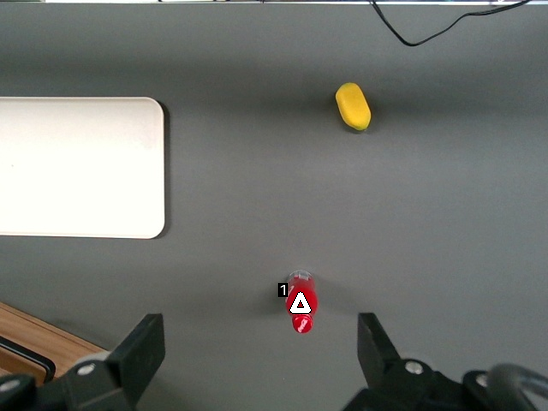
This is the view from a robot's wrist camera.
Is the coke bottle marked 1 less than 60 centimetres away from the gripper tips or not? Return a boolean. true
